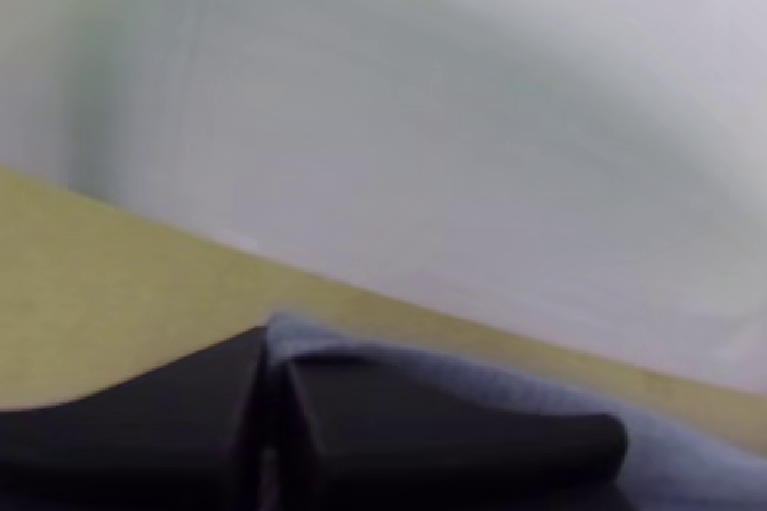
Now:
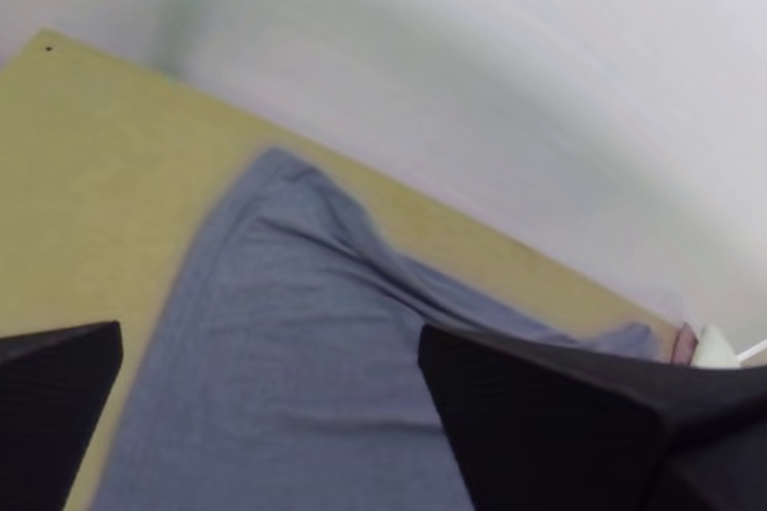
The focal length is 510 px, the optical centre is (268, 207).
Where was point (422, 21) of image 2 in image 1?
[498, 31]
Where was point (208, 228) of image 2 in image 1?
hidden
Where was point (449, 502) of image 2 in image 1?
out of view
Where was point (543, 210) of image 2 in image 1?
[662, 301]
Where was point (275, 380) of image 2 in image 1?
out of view
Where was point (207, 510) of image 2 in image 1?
out of view
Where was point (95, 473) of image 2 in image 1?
out of view
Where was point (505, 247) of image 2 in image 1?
[637, 384]
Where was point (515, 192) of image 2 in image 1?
[629, 286]
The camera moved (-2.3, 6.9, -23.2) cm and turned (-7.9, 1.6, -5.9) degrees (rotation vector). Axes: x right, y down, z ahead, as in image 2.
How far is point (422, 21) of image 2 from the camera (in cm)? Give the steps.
Same point in image 1: (498, 31)
Lens distortion: too large to triangulate
Estimated depth: about 46.9 cm
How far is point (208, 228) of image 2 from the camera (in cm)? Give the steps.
Same point in image 1: hidden, so can't triangulate
Estimated depth: about 42.1 cm
